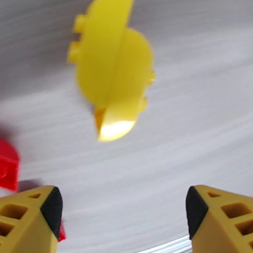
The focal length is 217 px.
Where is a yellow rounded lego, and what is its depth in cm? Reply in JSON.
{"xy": [112, 65], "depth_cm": 10.6}
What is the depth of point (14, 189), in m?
0.130
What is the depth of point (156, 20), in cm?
13.4
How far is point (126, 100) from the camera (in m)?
0.114
